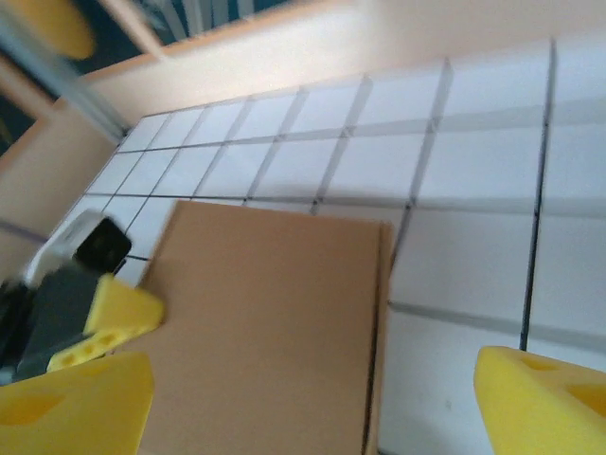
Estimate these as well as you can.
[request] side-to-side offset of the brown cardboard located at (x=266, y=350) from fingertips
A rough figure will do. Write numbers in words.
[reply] one inch to the left
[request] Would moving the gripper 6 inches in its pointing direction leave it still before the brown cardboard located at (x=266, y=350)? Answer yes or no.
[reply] no
